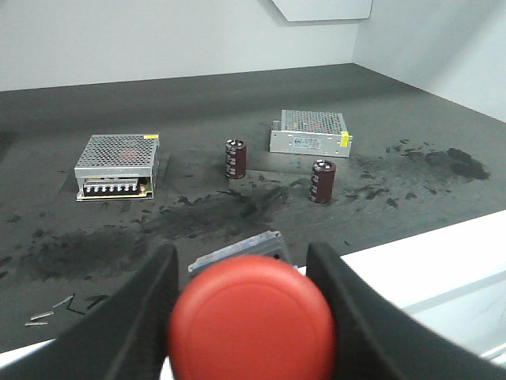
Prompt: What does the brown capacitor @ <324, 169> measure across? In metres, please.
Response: 0.028m or so.

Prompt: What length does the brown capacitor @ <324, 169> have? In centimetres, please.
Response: Around 5.6cm, longest side.

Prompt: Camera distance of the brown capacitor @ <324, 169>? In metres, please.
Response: Maybe 0.496m.

